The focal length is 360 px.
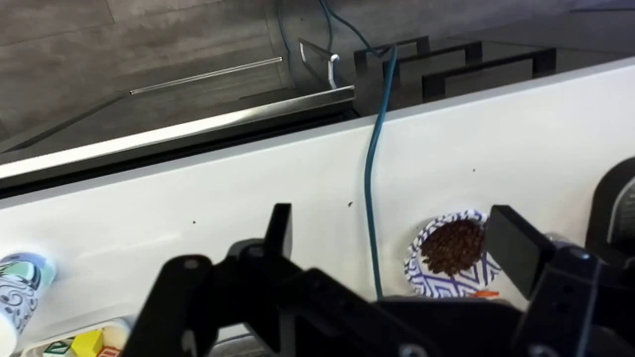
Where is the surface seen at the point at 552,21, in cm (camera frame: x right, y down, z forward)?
(71.8, -49.1, 112.4)

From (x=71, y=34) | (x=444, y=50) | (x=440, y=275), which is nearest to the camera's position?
(x=440, y=275)

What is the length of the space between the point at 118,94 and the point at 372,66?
0.72 metres

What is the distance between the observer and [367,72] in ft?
2.92

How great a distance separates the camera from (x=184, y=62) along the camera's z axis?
3.814 feet

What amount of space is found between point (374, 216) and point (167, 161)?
0.29 meters

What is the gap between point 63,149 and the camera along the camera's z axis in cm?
44.8

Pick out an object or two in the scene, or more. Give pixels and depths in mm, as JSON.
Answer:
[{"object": "pack", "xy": [115, 332], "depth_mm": 525}]

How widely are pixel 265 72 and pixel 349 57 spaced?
0.29 metres

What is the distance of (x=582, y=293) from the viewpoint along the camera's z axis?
0.09 m

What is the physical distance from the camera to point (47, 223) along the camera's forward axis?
0.46 metres

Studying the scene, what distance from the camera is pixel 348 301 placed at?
86 mm

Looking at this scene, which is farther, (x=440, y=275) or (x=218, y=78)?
(x=218, y=78)

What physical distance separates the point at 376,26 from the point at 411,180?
875mm

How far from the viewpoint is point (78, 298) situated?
1.660 feet

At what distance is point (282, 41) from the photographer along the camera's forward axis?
3.877 ft

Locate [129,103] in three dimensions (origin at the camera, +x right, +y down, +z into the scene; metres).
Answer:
(-0.450, -0.180, 0.861)

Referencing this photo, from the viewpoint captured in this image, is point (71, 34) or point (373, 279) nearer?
point (373, 279)
